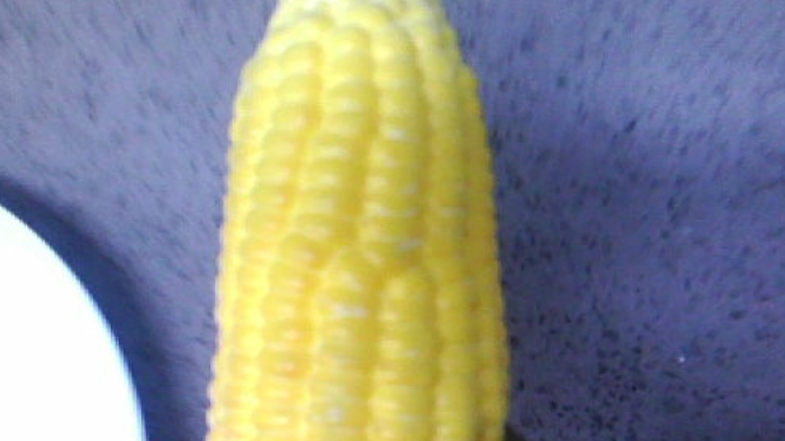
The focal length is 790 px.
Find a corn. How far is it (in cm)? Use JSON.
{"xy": [360, 390], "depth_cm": 9.7}
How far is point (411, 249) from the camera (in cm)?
10.1
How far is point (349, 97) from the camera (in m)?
0.106
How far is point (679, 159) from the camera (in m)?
0.212
